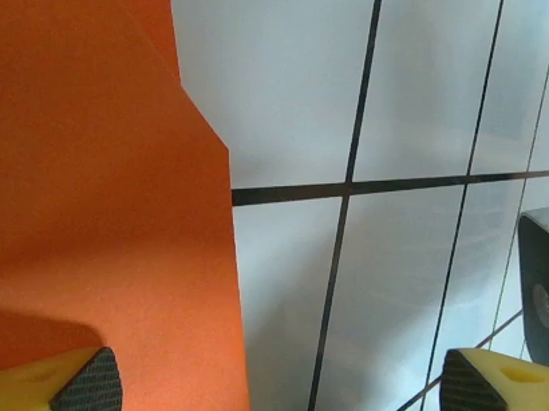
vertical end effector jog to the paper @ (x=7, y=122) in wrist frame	1.8 inches up
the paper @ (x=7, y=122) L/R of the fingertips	Left
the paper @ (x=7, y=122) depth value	3.0 inches
